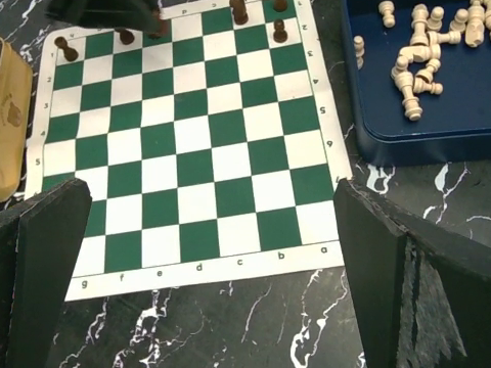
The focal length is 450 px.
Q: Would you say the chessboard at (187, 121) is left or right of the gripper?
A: left
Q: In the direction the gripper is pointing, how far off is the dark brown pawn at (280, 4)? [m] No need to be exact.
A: roughly 0.36 meters
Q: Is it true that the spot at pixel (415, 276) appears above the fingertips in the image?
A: no
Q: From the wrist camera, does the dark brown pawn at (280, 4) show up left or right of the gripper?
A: right
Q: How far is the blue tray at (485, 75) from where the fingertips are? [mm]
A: roughly 387 millimeters
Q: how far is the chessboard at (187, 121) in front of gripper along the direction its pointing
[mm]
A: roughly 232 millimeters
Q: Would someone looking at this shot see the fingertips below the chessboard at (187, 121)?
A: yes
